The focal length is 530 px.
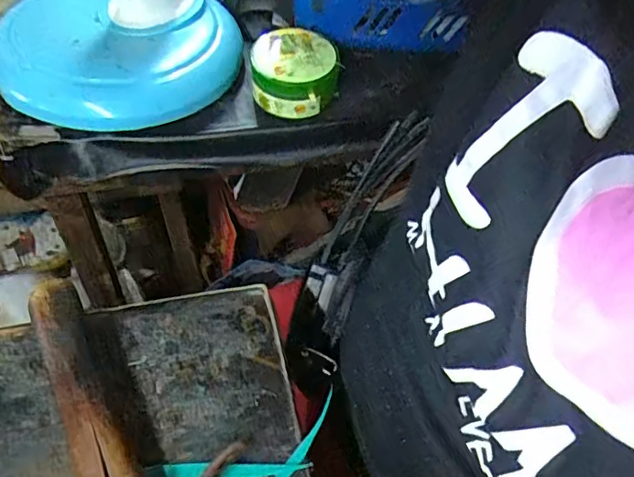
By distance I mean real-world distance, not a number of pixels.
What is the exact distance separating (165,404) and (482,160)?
225 mm

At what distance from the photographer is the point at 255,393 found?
0.320 metres

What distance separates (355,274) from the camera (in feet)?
1.381

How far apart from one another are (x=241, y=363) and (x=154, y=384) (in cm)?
5.3

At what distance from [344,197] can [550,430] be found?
31.73 inches

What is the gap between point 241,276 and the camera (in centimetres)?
98.5

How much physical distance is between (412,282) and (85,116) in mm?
424

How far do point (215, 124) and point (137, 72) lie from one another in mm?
101

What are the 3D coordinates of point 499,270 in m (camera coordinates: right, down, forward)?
(0.086, 0.015, 0.247)

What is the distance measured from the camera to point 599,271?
0.209 metres

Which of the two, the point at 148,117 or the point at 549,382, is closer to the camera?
the point at 549,382

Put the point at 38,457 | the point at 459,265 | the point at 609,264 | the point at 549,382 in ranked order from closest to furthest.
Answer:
1. the point at 609,264
2. the point at 549,382
3. the point at 459,265
4. the point at 38,457

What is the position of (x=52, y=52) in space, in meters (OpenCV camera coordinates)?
(-0.302, -0.212, 0.603)

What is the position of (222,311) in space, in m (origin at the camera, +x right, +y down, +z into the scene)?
(-0.063, 0.049, 0.353)

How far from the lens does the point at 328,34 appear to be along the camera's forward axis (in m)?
0.643

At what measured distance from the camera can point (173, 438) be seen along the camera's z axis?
302mm

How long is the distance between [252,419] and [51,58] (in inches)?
19.65

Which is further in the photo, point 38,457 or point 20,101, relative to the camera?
point 20,101

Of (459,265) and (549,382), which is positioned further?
(459,265)

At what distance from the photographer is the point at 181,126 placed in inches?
24.15

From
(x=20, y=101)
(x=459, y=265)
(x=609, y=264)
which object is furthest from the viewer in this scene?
(x=20, y=101)

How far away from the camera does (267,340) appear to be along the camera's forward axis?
34.1 cm

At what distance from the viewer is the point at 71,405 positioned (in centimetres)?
28.5
